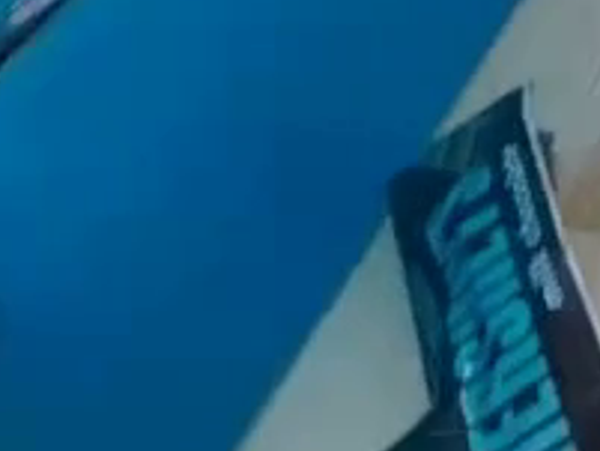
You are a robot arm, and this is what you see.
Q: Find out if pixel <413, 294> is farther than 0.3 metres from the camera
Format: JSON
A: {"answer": false}
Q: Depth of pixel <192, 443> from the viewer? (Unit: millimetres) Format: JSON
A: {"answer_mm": 146}
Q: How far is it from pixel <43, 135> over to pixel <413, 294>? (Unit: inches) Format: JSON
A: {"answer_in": 2.3}
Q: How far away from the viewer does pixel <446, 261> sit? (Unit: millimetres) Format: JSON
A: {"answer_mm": 144}
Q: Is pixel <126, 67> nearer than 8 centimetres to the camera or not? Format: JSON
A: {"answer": false}
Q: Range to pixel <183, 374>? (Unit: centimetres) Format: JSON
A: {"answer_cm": 14.1}
